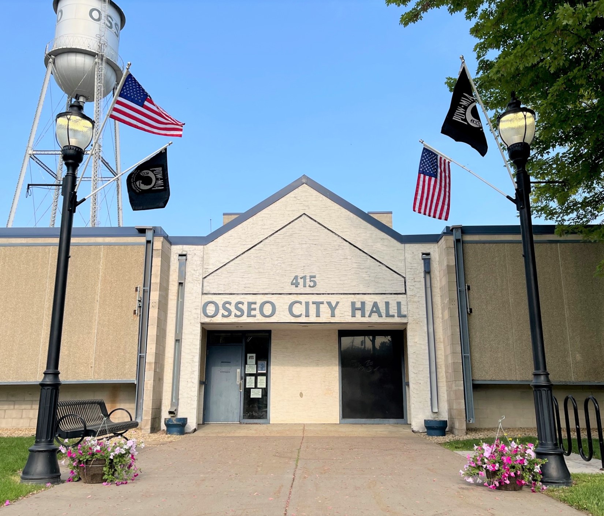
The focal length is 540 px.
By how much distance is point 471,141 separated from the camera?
10070 mm

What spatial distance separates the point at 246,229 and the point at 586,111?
876 centimetres

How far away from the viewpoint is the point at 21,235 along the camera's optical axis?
14.3 m

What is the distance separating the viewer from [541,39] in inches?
354

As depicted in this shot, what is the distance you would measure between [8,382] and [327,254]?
8.74 metres

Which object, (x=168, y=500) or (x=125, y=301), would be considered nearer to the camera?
(x=168, y=500)

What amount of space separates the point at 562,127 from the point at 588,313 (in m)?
5.32

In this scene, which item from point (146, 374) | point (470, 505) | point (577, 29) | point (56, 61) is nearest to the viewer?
point (470, 505)

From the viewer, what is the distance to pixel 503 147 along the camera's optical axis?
13312 mm

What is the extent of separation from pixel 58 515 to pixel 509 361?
35.4 feet

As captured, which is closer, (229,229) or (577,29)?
(577,29)

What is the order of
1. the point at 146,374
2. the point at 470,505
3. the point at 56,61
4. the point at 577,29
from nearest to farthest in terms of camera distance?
1. the point at 470,505
2. the point at 577,29
3. the point at 146,374
4. the point at 56,61

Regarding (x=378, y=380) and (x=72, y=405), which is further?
(x=378, y=380)

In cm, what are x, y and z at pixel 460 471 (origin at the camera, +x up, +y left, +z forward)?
(-277, -206, 699)

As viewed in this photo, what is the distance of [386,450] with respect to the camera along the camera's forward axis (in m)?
10.3

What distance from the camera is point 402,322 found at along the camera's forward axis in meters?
14.3

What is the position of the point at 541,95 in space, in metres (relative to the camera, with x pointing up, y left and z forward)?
(3.29, -4.84, 10.90)

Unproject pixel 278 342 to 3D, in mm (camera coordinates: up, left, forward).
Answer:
(-2496, 685, 15852)

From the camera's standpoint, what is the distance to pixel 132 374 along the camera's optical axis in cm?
1347

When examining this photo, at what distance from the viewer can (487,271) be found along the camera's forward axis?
13.8 metres

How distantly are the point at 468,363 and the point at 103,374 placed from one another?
9.02 m

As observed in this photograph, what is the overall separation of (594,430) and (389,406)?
5.08m

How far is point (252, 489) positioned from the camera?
680 centimetres
